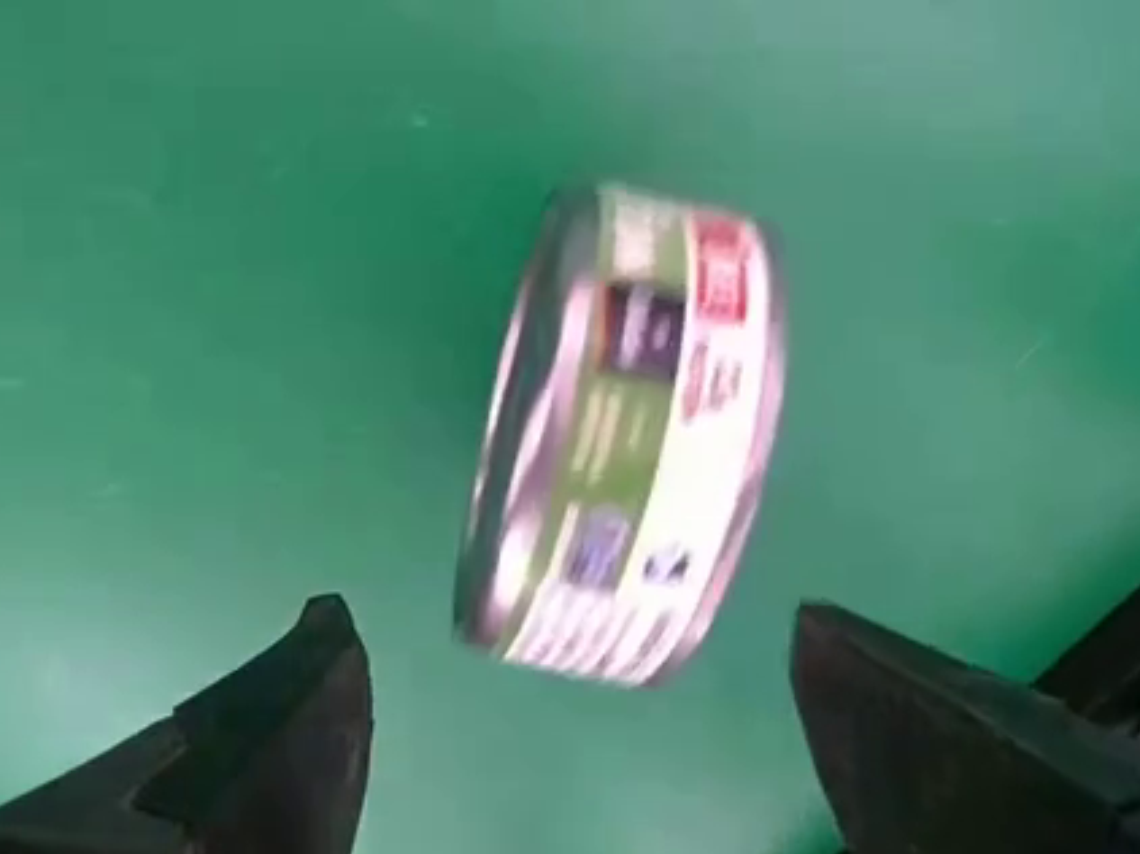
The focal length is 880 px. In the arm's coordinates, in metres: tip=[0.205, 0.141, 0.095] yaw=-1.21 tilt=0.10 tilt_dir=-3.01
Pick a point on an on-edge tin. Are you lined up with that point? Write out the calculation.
On-edge tin: at (633, 420)
Spot straight below the gripper: (580, 577)
Offset right in the picture ≈ 0.005 m
Offset up in the picture ≈ 0.023 m
Picture right, in the arm's axes = (cos(yaw), sin(yaw)) = (cos(-1.21), sin(-1.21)) = (0.353, -0.936)
Picture up, in the arm's axes = (-sin(yaw), cos(yaw)) = (0.936, 0.353)
Move = offset right × picture right + offset up × picture up = 0.005 × (0.353, -0.936) + 0.023 × (0.936, 0.353) = (0.023, 0.003) m
Goal = tip + move = (0.205, 0.141) + (0.023, 0.003) = (0.228, 0.144) m
Distance to move = √(0.023² + 0.003²) = 0.023 m
Lined up (within 0.02 m)? 0.023 ≥ 0.02, so no
